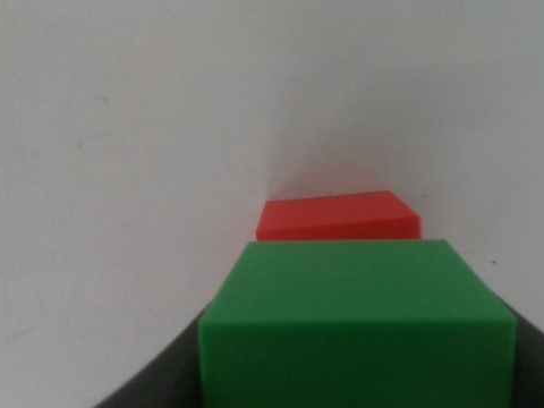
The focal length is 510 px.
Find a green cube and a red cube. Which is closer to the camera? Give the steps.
Green cube: at (356, 323), depth ≈ 8.8 cm
Red cube: at (337, 215), depth ≈ 16.6 cm
Depths: 8.8 < 16.6
Closer to the camera: green cube
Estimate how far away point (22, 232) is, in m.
0.189
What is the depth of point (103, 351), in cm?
19.8
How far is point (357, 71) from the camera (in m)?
0.188
